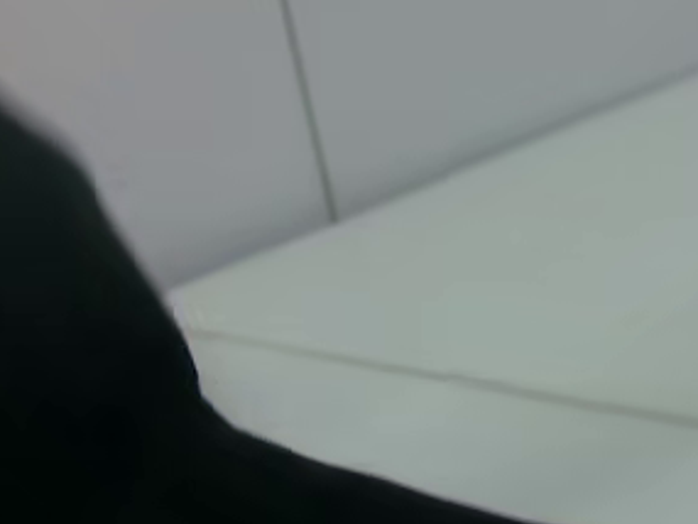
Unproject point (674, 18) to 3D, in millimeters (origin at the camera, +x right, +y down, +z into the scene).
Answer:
(246, -184, 1121)

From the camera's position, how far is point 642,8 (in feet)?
3.61

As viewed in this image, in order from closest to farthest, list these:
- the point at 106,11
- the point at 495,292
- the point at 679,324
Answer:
the point at 679,324, the point at 495,292, the point at 106,11

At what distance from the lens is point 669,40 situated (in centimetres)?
112.1

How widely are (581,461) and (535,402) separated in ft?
0.21

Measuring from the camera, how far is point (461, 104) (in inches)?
39.92

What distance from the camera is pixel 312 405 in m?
0.63

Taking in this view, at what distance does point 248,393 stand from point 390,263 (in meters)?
0.18

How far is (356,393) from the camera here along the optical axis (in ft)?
2.06

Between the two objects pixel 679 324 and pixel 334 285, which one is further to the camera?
pixel 334 285

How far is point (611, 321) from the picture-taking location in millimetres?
639

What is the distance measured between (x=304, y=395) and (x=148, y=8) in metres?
0.32

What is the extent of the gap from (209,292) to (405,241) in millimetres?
117

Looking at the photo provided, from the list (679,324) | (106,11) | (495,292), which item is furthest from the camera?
(106,11)

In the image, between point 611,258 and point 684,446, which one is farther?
point 611,258

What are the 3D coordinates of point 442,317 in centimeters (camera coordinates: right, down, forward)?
(4.4, 2.6, 70.5)

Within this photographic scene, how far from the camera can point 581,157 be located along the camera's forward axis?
3.182 ft

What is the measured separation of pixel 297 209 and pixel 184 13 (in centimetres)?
14.2

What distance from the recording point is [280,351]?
71.1 centimetres

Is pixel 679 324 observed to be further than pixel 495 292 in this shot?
No

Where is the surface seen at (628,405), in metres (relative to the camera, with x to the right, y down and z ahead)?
(0.104, 0.053, 0.543)

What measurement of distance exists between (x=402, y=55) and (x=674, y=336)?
0.42 m

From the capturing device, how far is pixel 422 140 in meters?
1.00
